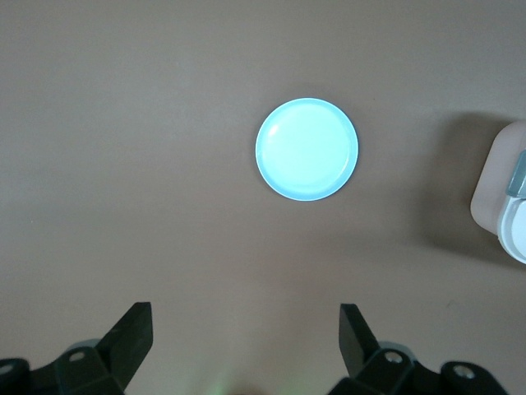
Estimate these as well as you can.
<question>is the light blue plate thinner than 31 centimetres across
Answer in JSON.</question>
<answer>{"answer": true}</answer>
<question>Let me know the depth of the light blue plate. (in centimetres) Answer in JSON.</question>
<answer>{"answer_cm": 58.7}</answer>
